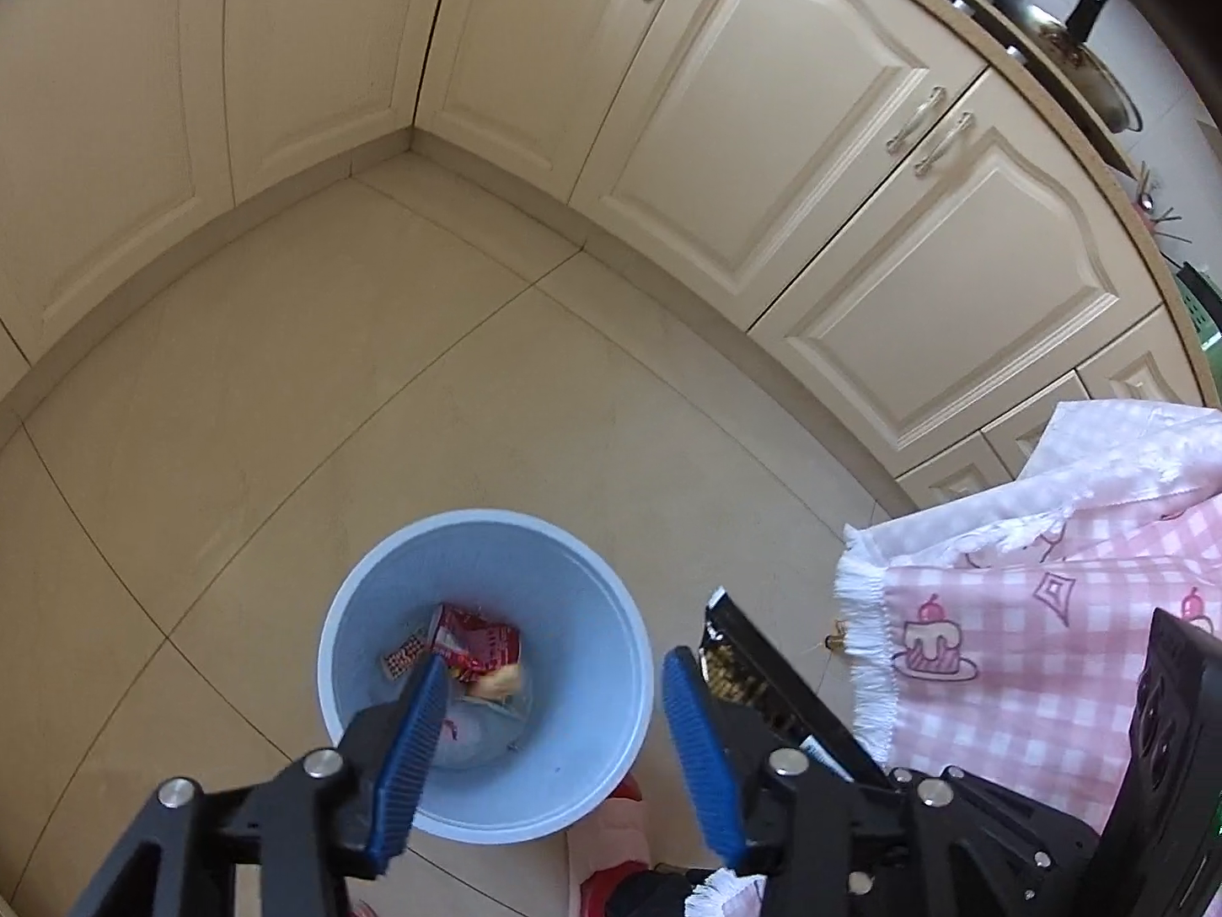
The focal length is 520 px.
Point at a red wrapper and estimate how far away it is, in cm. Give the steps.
Location: (474, 646)
Endpoints: (428, 633), (516, 663)
Size in the image = √((516 − 428)² + (663 − 633)²) = 93 px
Actual size ≈ 10.0 cm
Distance from the camera = focal length × actual size ÷ size in the image = 520 × 10.0 ÷ 93 = 55.9 cm
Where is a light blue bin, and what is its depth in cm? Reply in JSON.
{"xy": [512, 566], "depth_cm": 44.8}
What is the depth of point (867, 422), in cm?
80.4
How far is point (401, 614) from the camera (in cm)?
48.6
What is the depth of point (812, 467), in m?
0.885
